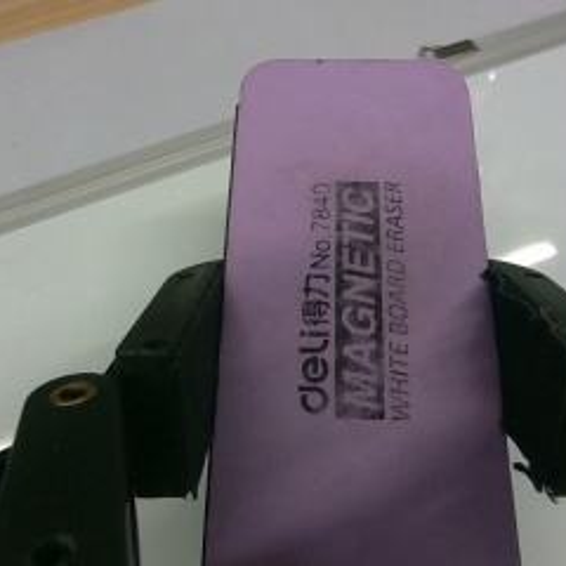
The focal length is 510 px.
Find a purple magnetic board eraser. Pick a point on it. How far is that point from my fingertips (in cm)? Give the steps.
Where the fingertips would meet: pixel (347, 317), depth ≈ 11.4 cm
Purple magnetic board eraser: pixel (362, 458), depth ≈ 7.9 cm
Forward = object depth - fingertip depth = 7.9 - 11.4 = -3.5 cm
Right of the fingertips ≈ -0.1 cm
Down from the fingertips ≈ 2.0 cm
Total distance = sqrt(forward^2 + right^2 + down^2) = sqrt((-3.5)^2 + (-0.1)^2 + 2.0^2) = 4.0 cm
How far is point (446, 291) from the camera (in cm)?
8.8
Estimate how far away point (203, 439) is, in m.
0.078
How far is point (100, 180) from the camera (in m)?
0.200
